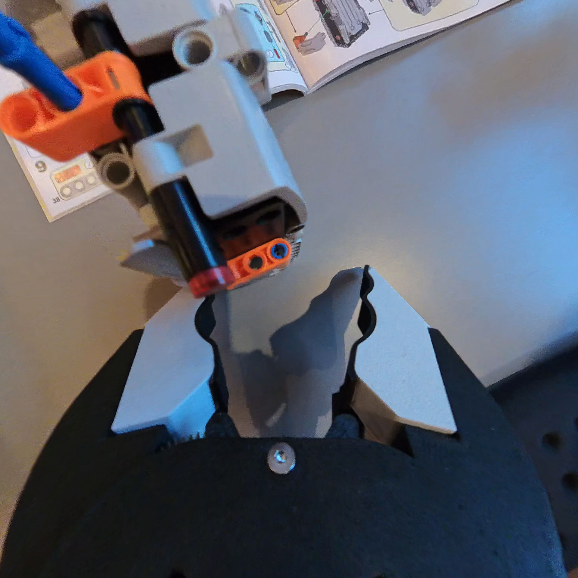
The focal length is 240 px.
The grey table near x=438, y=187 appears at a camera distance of 15.6 cm.
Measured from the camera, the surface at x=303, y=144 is 15.5 cm away.
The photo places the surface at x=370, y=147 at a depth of 15.6 cm.
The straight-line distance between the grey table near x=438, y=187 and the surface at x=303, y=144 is 9.1 cm.
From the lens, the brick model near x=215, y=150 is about 4.4 cm away.
